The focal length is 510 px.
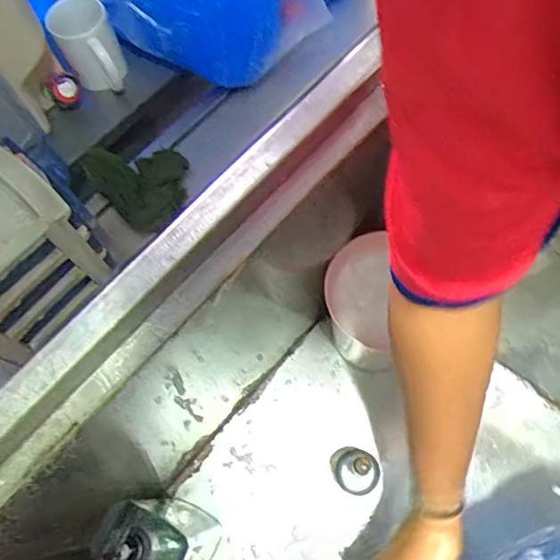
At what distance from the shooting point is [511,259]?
298mm

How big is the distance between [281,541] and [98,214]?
500mm

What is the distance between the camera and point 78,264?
22.13 inches

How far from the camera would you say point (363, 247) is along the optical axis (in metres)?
0.634

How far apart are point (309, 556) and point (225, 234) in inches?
19.33

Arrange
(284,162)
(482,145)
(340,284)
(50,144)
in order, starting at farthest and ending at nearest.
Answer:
(50,144)
(340,284)
(284,162)
(482,145)

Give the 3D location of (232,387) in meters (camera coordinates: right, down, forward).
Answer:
(-0.072, 0.162, 0.768)

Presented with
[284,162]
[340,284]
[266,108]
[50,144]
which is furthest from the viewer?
[266,108]

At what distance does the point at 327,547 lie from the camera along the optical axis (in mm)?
674

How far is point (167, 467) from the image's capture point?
28.62 inches

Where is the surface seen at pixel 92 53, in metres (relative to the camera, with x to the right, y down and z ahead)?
(-0.265, -0.319, 0.719)

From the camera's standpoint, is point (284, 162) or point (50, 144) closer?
point (284, 162)

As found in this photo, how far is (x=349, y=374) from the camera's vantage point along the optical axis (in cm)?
75.4

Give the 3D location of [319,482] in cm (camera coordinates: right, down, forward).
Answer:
(5.5, 28.2, 70.9)

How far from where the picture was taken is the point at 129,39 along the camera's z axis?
70.0 cm

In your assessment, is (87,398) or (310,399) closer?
(87,398)

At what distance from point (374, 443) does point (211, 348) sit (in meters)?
0.273

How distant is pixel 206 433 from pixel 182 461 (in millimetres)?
61

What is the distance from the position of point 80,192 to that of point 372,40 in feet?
1.408

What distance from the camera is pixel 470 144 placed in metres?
0.220

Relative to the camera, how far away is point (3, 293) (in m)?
0.508

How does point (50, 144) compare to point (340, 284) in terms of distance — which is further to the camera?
point (50, 144)

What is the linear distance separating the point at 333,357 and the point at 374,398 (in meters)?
0.084
